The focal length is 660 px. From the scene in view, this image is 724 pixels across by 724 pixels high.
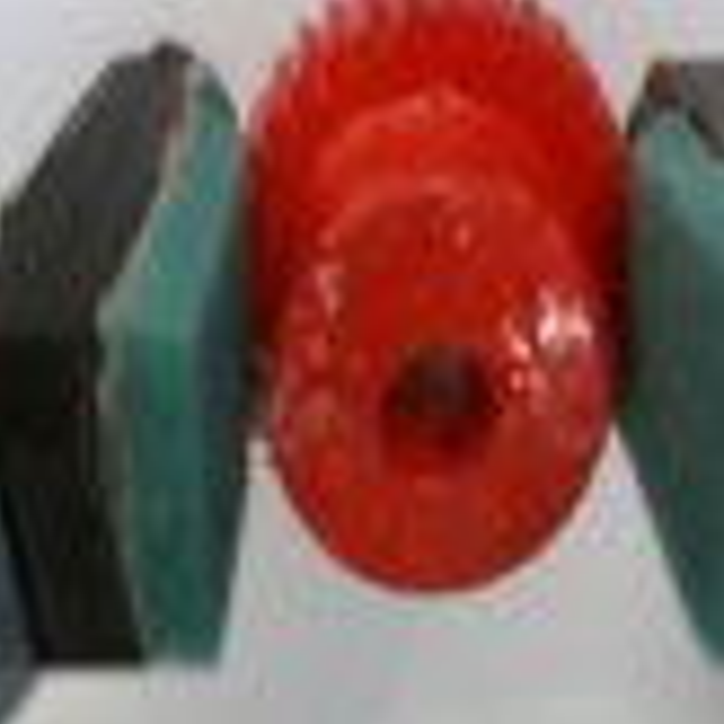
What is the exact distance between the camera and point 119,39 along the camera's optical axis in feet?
0.70

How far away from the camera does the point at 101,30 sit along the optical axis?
8.34 inches

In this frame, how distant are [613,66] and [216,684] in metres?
0.32

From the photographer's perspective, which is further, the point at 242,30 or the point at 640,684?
the point at 640,684

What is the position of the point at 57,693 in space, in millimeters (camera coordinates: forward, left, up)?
(294, 153, -166)

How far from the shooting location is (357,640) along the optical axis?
0.951ft

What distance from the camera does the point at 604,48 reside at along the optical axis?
22.7cm

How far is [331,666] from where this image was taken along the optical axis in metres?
0.29

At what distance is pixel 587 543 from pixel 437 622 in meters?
0.08

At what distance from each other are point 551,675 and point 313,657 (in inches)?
4.70

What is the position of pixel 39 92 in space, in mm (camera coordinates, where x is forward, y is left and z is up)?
(219, 119, 99)

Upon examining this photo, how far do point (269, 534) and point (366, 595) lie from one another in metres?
0.05

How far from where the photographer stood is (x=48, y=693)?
293 mm

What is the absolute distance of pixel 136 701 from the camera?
0.983 feet

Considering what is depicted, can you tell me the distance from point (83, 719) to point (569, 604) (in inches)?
9.91

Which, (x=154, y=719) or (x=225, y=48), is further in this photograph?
(x=154, y=719)

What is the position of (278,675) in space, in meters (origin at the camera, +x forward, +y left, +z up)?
(0.295, 0.040, -0.150)

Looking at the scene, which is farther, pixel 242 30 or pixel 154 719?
pixel 154 719

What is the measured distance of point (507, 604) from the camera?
287 millimetres

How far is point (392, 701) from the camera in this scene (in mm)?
301

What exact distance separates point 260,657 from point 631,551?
0.589 feet
